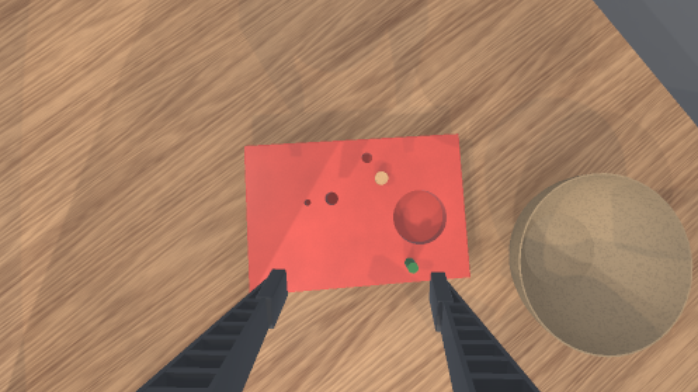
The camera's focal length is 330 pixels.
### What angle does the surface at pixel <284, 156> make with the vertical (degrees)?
90

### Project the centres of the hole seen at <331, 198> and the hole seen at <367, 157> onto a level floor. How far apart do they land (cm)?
4

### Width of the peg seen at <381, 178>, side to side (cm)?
1

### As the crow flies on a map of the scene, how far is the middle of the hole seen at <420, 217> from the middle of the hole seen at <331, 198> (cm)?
6

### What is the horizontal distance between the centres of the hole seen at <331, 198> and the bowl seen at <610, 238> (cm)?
17

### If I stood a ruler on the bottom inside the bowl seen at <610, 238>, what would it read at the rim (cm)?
5

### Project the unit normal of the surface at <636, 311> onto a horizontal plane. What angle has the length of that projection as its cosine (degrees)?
22

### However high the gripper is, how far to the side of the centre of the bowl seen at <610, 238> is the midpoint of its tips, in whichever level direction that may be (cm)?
15

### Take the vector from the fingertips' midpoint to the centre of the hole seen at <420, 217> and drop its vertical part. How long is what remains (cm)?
5

